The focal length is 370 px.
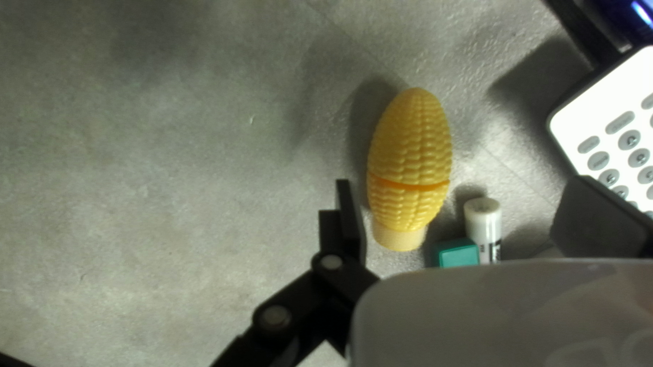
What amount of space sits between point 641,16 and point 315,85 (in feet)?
0.45

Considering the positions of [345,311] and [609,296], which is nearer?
[609,296]

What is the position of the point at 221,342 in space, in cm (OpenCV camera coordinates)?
(-6.7, 10.3, 24.1)

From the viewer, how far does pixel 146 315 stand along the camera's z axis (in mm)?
229

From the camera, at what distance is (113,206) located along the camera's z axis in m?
0.20

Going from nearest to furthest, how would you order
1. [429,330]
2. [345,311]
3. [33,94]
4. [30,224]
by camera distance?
1. [429,330]
2. [345,311]
3. [33,94]
4. [30,224]

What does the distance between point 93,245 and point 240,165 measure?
99 millimetres

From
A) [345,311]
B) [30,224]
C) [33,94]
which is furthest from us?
[30,224]

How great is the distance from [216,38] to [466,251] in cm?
16.1

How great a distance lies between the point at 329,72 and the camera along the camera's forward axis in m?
0.17

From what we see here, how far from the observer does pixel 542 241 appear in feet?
0.70

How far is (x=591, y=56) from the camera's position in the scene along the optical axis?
169 millimetres

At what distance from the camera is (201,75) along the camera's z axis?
0.555ft

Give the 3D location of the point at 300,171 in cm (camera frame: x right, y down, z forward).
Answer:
(-1.2, -0.8, 19.1)

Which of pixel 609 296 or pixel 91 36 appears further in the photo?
pixel 91 36

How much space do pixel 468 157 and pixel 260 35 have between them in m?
0.12

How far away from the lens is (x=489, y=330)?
0.224 feet

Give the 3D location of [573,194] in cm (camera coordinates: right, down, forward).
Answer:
(9.7, 0.3, 14.2)

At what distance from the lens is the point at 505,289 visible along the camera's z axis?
0.250ft

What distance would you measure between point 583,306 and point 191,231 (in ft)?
0.60

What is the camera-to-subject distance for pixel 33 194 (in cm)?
19.2

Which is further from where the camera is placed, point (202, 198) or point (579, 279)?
point (202, 198)

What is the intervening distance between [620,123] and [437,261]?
10.2 cm
